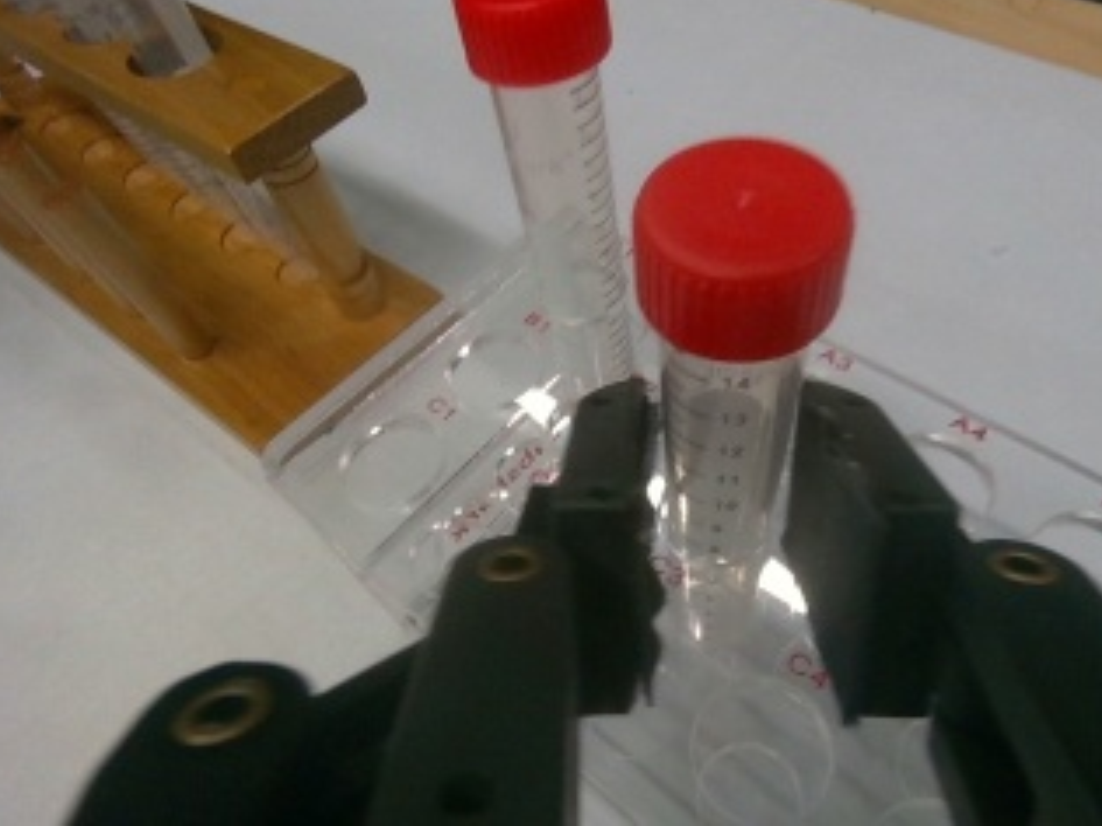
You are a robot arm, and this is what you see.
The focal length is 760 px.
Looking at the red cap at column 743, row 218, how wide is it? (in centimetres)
1.5 centimetres
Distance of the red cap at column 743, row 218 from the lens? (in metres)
0.056 metres
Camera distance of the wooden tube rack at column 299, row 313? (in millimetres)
224 millimetres
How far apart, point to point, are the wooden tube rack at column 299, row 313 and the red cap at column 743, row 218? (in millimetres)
201 millimetres
